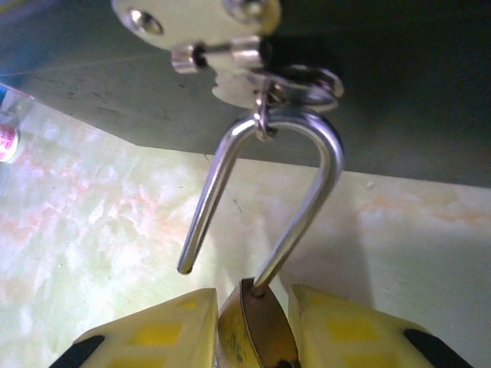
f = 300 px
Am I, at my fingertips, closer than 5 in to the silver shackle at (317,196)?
Yes

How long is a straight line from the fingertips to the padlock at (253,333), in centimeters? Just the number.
1.8

